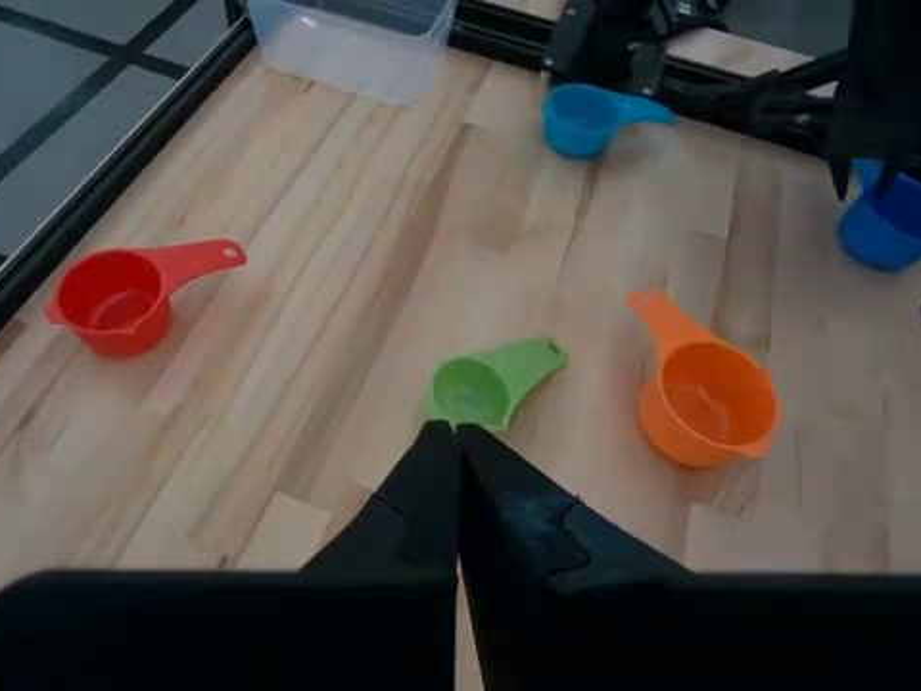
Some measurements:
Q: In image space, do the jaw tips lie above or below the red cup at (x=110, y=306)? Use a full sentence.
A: The jaw tips appear below the red cup at (x=110, y=306) in the image.
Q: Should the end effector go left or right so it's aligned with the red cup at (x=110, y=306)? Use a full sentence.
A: To center on the red cup at (x=110, y=306), the arm must translate left.
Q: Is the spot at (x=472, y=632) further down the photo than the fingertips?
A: Yes.
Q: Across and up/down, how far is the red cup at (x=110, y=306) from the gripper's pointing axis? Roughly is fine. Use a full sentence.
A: To line the gripper up with the red cup at (x=110, y=306) in its own frame, it should move 24cm to the left and 7cm down.
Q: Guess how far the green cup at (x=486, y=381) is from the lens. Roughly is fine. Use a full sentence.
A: Looking through the camera, the green cup at (x=486, y=381) is about 45cm away.
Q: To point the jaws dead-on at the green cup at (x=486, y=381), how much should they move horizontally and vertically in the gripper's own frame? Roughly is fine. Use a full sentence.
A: The alignment correction needed for the green cup at (x=486, y=381) in the tool frame is 5cm to the right and 12cm down.
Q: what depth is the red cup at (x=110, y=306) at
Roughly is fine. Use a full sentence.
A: The red cup at (x=110, y=306) appears at a camera distance of 48cm.
